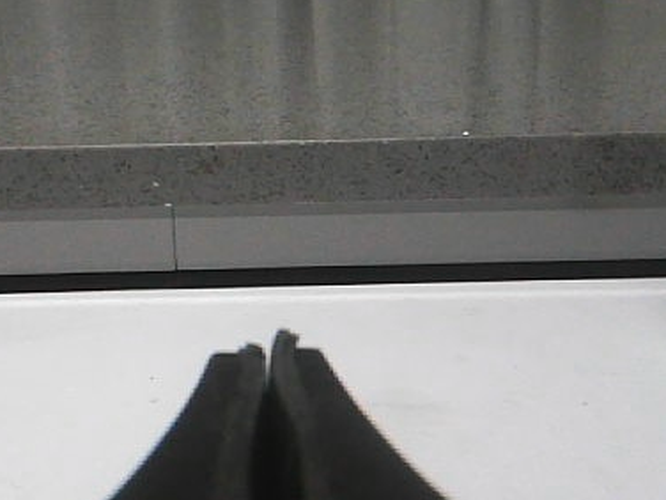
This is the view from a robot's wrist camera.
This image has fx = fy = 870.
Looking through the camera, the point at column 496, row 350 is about 48.3 centimeters away.
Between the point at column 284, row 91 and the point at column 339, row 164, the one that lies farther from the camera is the point at column 284, row 91.
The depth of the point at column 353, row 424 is 9.8 centimeters.
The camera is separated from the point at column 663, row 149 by 51.2 centimeters.
